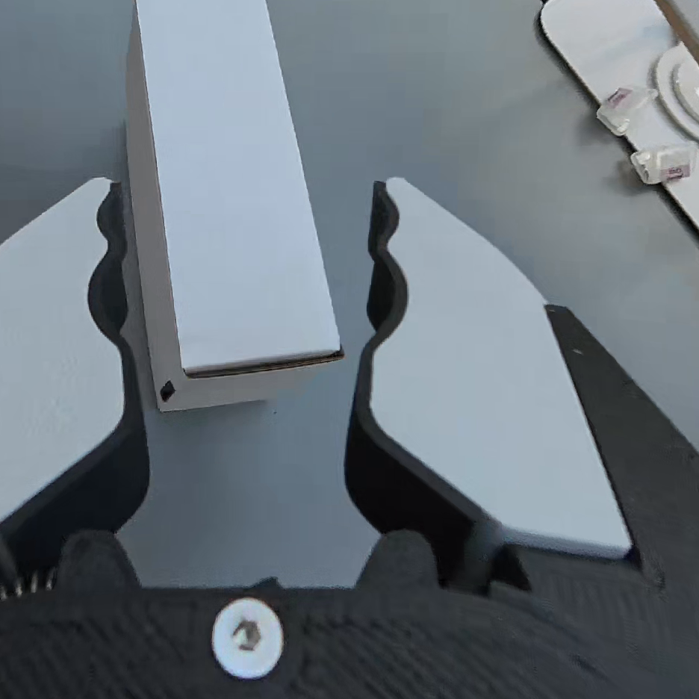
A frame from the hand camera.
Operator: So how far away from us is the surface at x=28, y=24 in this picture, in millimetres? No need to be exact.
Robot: 278mm.
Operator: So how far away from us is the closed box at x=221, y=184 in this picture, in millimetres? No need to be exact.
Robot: 193mm.
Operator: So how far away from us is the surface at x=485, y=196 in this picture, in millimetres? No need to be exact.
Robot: 361mm.
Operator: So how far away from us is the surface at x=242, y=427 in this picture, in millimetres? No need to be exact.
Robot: 287mm.
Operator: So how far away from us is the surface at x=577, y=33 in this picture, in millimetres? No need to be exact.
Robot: 412mm.
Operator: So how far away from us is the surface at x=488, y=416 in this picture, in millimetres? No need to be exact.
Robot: 81mm.
